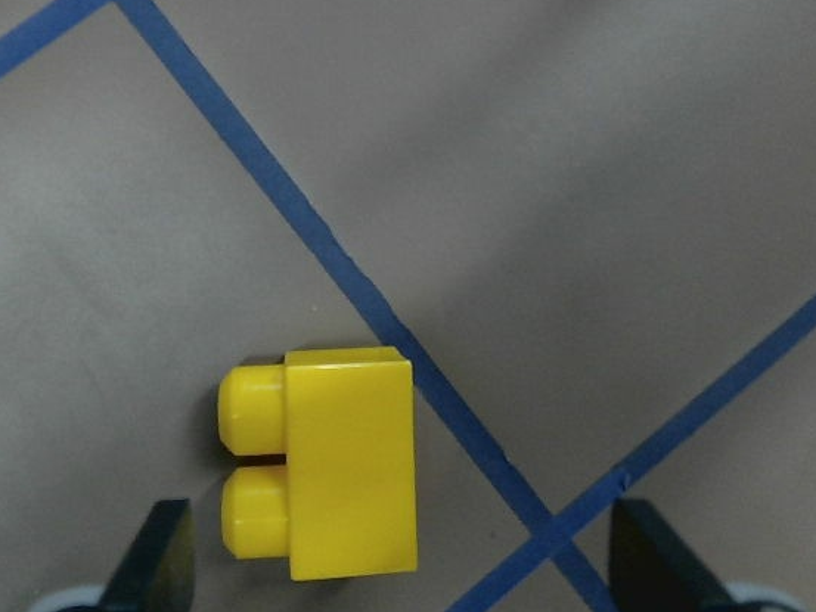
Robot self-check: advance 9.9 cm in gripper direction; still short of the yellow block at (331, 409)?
no

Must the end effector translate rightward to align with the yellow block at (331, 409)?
no

